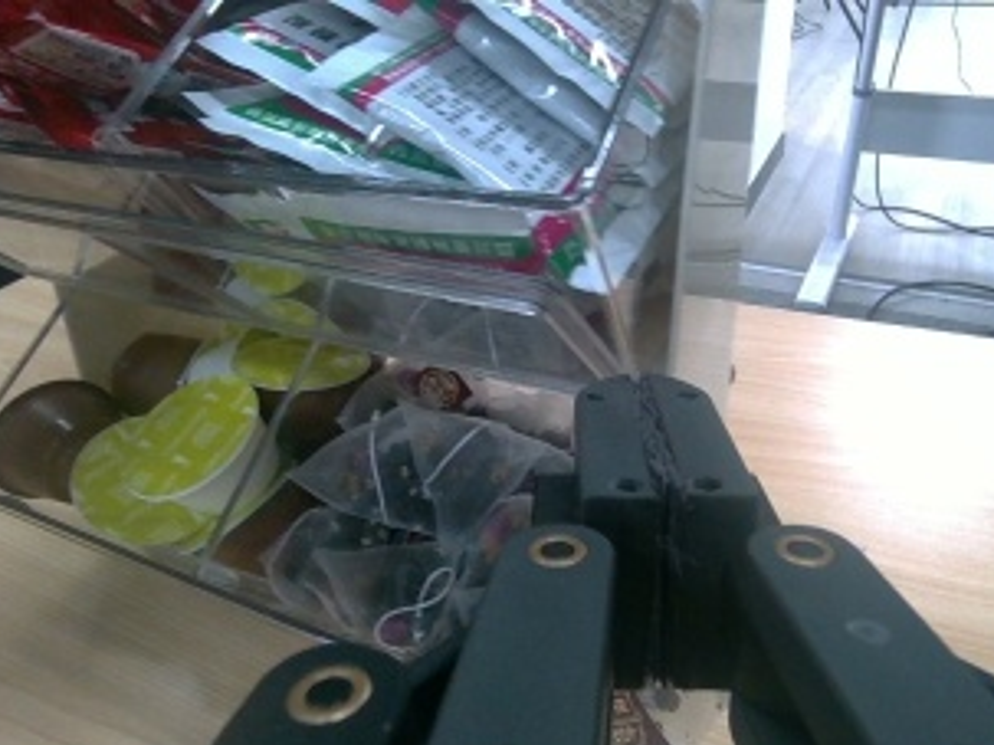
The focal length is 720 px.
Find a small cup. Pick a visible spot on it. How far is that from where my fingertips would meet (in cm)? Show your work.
Where the fingertips would meet: pixel (632, 434), depth: about 11.2 cm
Small cup: pixel (63, 411), depth: about 28.4 cm
Forward = object depth - fingertip depth = 28.4 - 11.2 = 17.2 cm
Right of the fingertips: about -21.4 cm
Down from the fingertips: about 0.1 cm
Total distance = sqrt(forward^2 + right^2 + down^2) = sqrt(17.2^2 + (-21.4)^2 + 0.1^2) = 27.5 cm
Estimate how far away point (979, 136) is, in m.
1.527
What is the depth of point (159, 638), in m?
0.297
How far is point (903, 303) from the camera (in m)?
1.589
